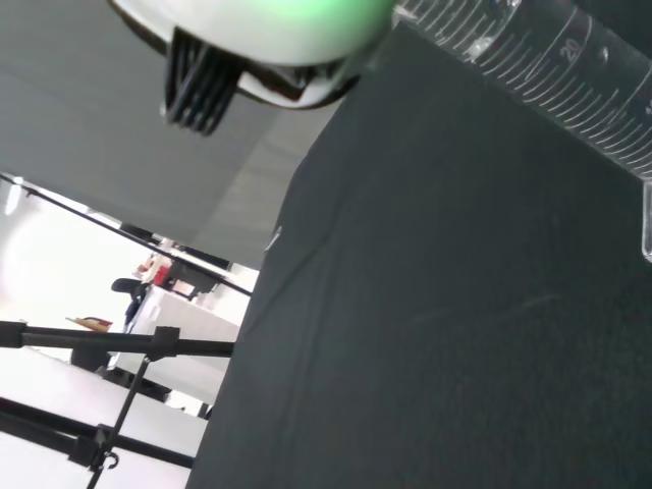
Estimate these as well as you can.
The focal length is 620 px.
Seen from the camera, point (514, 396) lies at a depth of 23 centimeters.
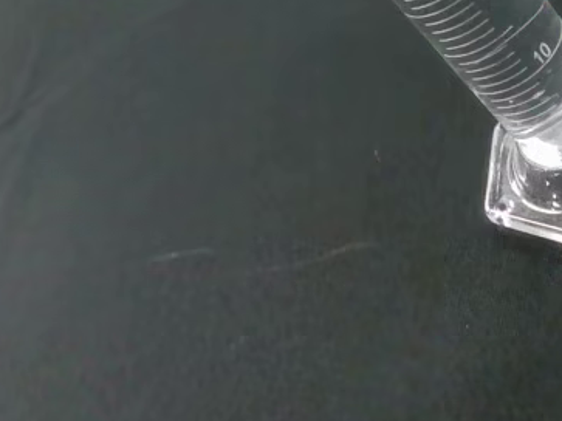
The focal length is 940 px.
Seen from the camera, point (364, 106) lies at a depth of 34 centimeters.
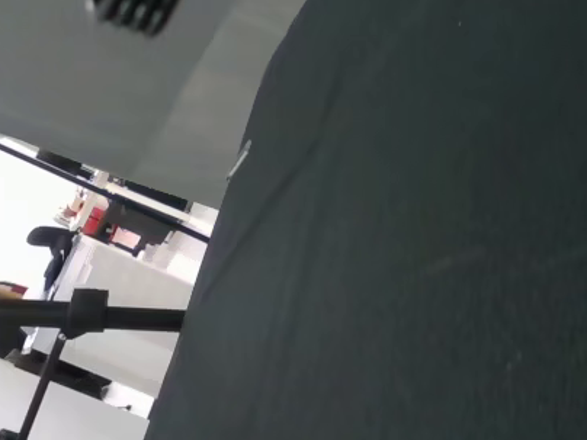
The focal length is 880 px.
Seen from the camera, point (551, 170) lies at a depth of 27 centimeters.
